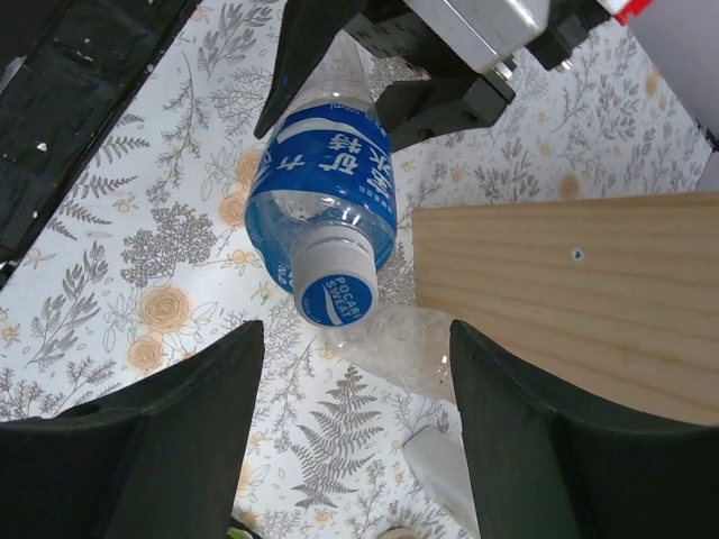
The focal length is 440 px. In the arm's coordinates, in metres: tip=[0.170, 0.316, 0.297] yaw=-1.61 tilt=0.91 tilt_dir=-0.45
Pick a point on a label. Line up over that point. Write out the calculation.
Label: at (335, 300)
Where the gripper would land: (334, 322)
Gap right in the image ≈ -0.001 m
Gap up in the image ≈ 0.009 m
Image right, in the arm's axes = (cos(yaw), sin(yaw)) = (cos(-1.61), sin(-1.61)) = (-0.039, -0.999)
Image up, in the arm's axes = (-sin(yaw), cos(yaw)) = (0.999, -0.039)
Move = gap right × image right + gap up × image up = -0.001 × (-0.039, -0.999) + 0.009 × (0.999, -0.039) = (0.009, 0.001) m
Target = tip + move = (0.170, 0.316) + (0.009, 0.001) = (0.179, 0.317) m
Distance to move = √(0.009² + 0.001²) = 0.009 m
Lined up before the move (within 0.02 m)? 0.009 < 0.02, so yes
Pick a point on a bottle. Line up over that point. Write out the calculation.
Bottle: at (320, 213)
Where the gripper would land: (334, 322)
Gap right in the image ≈ -0.005 m
Gap up in the image ≈ 0.041 m
Image right, in the arm's axes = (cos(yaw), sin(yaw)) = (cos(-1.61), sin(-1.61)) = (-0.039, -0.999)
Image up, in the arm's axes = (-sin(yaw), cos(yaw)) = (0.999, -0.039)
Move = gap right × image right + gap up × image up = -0.005 × (-0.039, -0.999) + 0.041 × (0.999, -0.039) = (0.041, 0.003) m
Target = tip + move = (0.170, 0.316) + (0.041, 0.003) = (0.211, 0.319) m
Distance to move = √(0.041² + 0.003²) = 0.041 m
Lined up before the move (within 0.02 m)? 0.041 ≥ 0.02, so no
